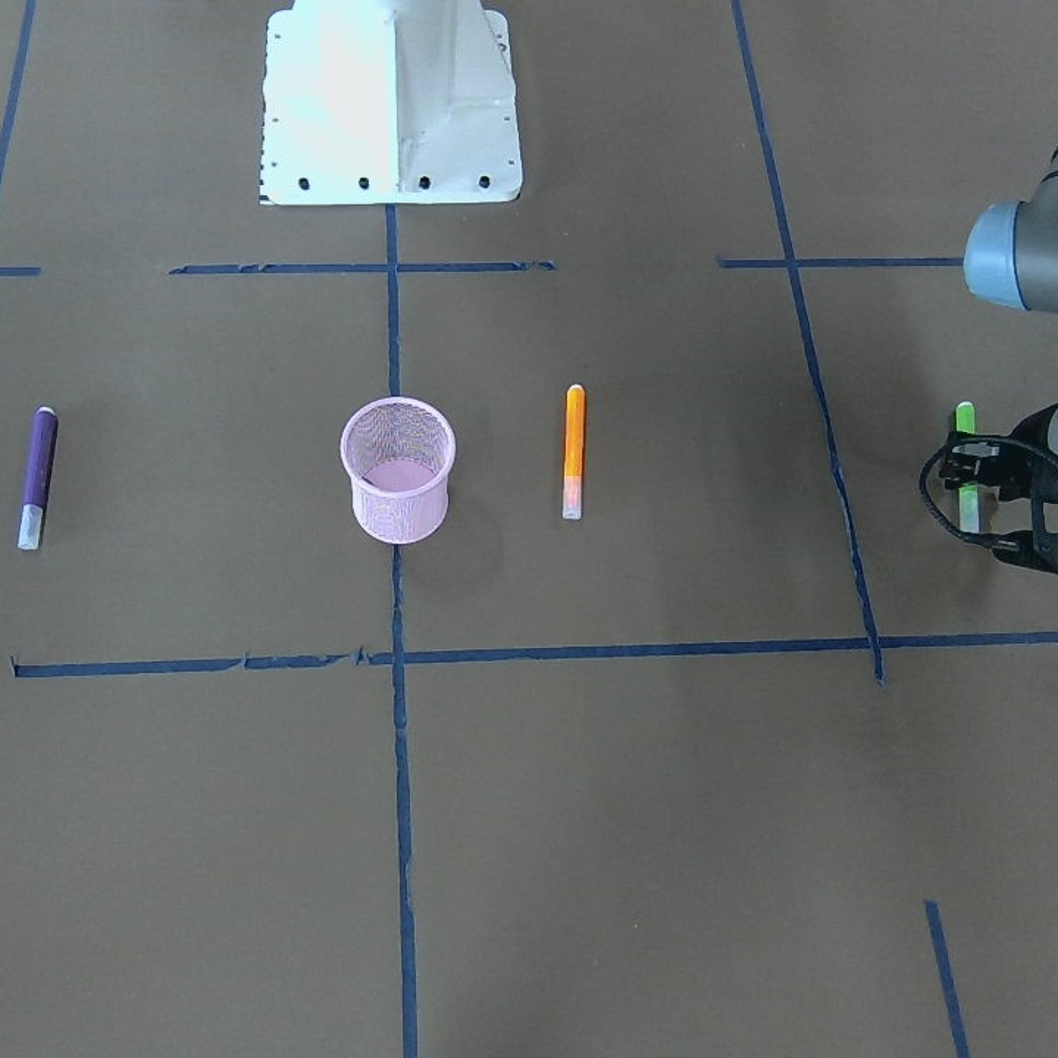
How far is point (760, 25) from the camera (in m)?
1.154
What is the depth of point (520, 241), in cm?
101.4
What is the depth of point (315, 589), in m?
0.856
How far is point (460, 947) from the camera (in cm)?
74.7
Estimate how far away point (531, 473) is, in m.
0.910
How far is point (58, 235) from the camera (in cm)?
99.4
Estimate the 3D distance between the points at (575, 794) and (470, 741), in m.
0.092
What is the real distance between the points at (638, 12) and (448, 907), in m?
0.977
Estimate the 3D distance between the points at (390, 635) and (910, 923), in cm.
45.5
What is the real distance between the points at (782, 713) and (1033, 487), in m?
0.254
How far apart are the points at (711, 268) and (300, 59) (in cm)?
46.0
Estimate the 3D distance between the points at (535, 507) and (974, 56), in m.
0.775
